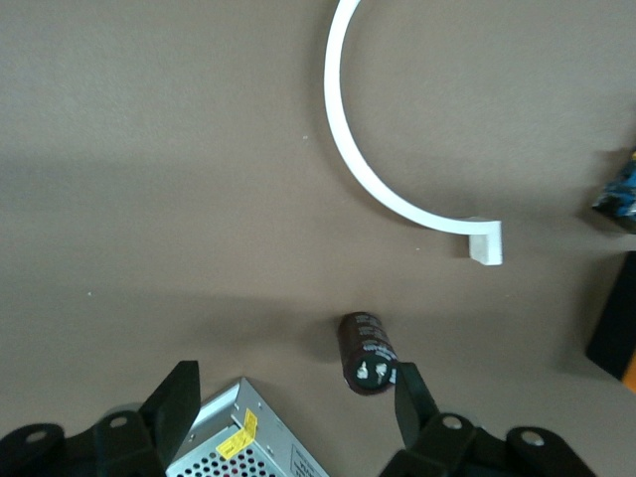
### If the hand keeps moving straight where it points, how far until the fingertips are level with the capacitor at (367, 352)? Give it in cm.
3.4 centimetres

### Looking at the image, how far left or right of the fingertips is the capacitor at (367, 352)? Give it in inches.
right 1.3 inches

